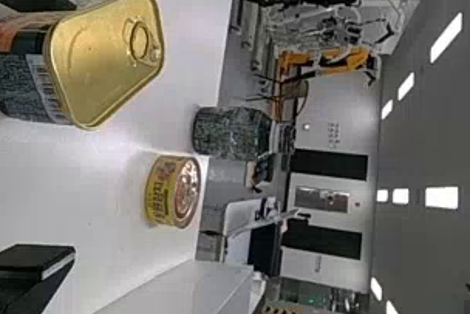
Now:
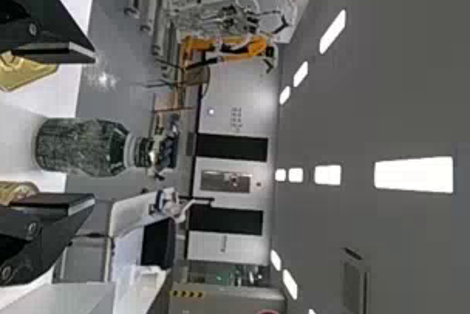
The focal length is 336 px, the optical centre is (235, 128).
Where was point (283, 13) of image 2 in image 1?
[388, 20]
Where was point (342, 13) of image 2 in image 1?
[458, 16]
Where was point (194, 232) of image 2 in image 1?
[286, 248]
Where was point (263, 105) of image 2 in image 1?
[363, 121]
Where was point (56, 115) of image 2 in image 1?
[206, 104]
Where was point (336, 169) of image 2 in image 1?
[452, 191]
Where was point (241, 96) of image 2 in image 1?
[339, 111]
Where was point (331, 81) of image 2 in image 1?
[444, 92]
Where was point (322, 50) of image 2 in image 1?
[432, 58]
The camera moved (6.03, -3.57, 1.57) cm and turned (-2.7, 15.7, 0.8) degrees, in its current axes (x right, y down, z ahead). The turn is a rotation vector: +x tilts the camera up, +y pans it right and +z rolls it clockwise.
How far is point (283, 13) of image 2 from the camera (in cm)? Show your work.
Same point in image 1: (388, 20)
Lens distortion: small
Corrected for the turn = (388, 20) rotated by (2.7, -15.7, -0.8) degrees = (287, 10)
Parallax in x = 287 - 283 = 4 px, too small to triangulate
Estimated depth ~ 382.8 cm
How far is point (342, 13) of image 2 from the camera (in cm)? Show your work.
Same point in image 1: (458, 16)
Lens distortion: small
Corrected for the turn = (458, 16) rotated by (2.7, -15.7, -0.8) degrees = (344, 11)
Parallax in x = 344 - 342 = 2 px, too small to triangulate
Estimated depth ~ 503.7 cm
